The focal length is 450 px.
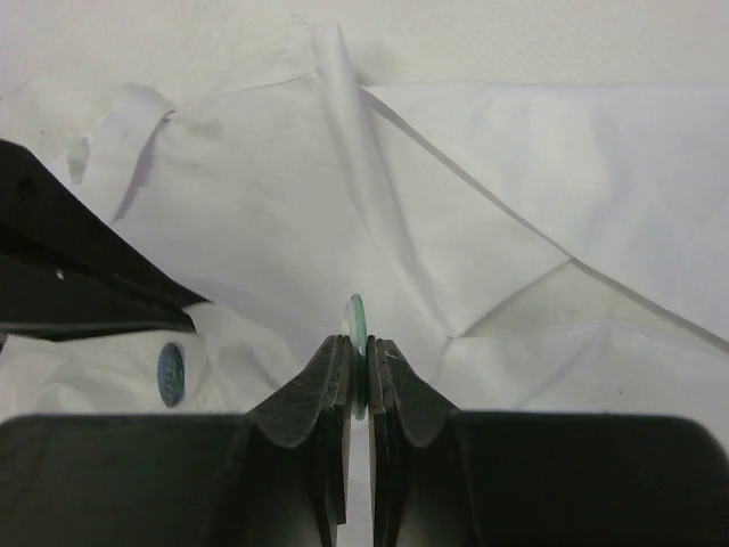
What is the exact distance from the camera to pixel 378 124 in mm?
280

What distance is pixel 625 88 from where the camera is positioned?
0.24m

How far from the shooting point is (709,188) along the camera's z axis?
23.2 cm

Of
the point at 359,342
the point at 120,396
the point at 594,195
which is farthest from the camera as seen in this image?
the point at 120,396

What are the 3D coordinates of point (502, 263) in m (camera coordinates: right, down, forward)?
(0.079, -0.005, 0.253)

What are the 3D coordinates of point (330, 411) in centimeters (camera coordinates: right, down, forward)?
(-0.6, 2.5, 8.1)

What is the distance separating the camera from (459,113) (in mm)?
263

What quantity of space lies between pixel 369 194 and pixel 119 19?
0.24 meters

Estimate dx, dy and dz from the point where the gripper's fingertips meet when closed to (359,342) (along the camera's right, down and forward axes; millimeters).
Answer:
(2, 2, -16)

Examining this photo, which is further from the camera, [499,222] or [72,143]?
[72,143]

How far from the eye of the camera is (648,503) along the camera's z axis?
3.0cm

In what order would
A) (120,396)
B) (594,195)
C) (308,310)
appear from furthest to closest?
(120,396) > (308,310) > (594,195)

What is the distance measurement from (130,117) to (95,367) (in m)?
0.18

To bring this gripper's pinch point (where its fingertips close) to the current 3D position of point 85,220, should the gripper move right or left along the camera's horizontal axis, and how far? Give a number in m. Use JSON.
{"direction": "left", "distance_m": 0.088}

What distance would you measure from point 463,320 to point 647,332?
3.83 inches

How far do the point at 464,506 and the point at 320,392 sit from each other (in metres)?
0.05

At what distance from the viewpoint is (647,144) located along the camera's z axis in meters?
0.24

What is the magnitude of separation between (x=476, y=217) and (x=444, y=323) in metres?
0.07

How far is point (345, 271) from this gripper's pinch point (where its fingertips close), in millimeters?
130

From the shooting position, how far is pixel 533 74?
0.846 feet

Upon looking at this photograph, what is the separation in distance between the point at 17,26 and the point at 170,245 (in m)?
0.25

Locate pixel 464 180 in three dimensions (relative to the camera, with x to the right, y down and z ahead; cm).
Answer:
(6.0, -5.4, 26.4)

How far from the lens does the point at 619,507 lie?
0.098 feet

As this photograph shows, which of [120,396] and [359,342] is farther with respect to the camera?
[120,396]

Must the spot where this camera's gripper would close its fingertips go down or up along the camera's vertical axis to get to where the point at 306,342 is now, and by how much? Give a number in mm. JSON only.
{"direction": "down", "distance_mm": 25}

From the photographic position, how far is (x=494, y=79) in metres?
0.26

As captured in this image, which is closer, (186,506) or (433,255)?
(186,506)
